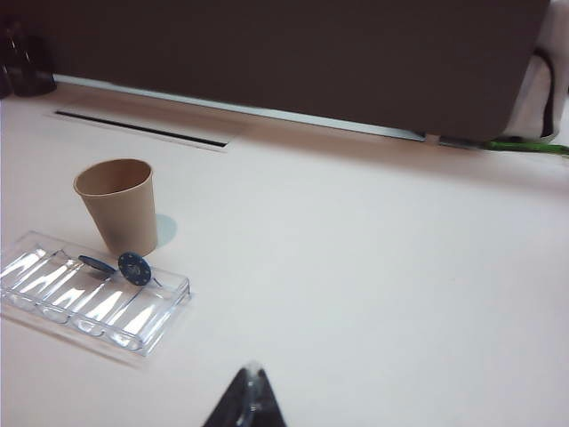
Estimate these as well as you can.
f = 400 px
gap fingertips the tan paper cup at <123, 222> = 37.2 centimetres
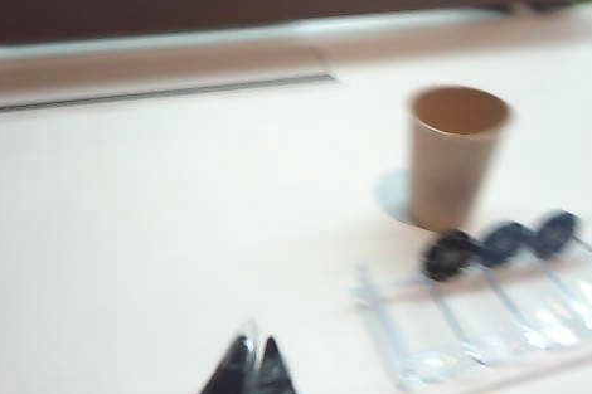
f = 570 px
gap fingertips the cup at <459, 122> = 35.7 centimetres
